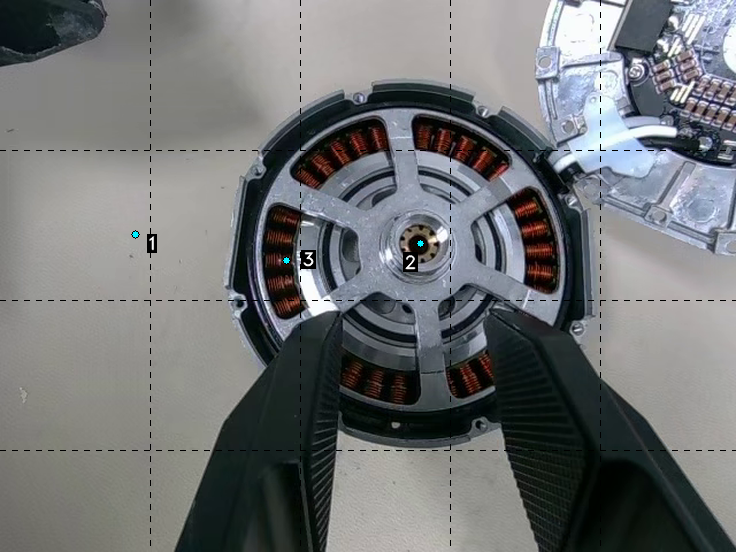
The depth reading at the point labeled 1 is 137 mm.
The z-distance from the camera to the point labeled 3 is 117 mm.
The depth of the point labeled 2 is 115 mm.
